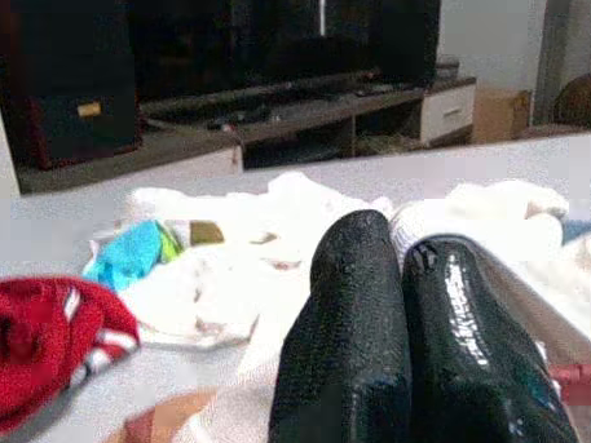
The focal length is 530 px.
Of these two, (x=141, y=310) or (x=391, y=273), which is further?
(x=141, y=310)

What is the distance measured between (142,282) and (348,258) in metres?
0.374

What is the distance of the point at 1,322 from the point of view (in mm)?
298

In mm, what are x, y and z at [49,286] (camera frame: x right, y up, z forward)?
(-154, -40, 349)

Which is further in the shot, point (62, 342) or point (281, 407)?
point (62, 342)

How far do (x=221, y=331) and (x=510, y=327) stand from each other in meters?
0.317

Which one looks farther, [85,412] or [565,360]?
[85,412]

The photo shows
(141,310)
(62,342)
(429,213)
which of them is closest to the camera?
(429,213)

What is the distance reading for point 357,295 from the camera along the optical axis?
7.0 cm

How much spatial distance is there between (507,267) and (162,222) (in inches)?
16.10

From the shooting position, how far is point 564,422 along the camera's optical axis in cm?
5.9

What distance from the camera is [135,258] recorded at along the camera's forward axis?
17.84 inches

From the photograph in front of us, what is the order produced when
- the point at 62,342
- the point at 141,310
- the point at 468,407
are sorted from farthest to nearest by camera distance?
the point at 141,310 > the point at 62,342 > the point at 468,407

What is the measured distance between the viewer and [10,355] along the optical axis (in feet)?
0.987

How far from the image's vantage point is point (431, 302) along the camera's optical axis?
69mm

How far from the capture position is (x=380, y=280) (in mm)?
74

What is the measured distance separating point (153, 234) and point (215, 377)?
172mm

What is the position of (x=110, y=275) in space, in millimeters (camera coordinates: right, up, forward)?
(-149, -44, 445)

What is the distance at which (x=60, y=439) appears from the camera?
0.294 metres

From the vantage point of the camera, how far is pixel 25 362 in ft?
0.984

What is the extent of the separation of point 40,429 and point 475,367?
303mm

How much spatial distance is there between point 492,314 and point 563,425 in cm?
1.5

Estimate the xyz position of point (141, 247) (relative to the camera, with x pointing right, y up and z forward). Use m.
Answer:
(-0.129, -0.021, 0.461)
